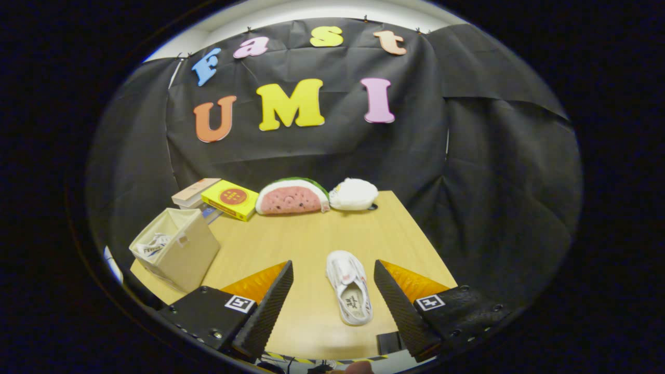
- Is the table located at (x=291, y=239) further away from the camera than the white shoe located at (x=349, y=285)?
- yes
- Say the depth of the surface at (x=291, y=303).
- 272 mm
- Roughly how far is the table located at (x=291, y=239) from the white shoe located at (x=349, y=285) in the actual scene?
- 285 mm
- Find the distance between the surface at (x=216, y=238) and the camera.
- 466 mm
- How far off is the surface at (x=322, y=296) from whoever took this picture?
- 298 mm
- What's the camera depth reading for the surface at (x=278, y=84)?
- 680 mm
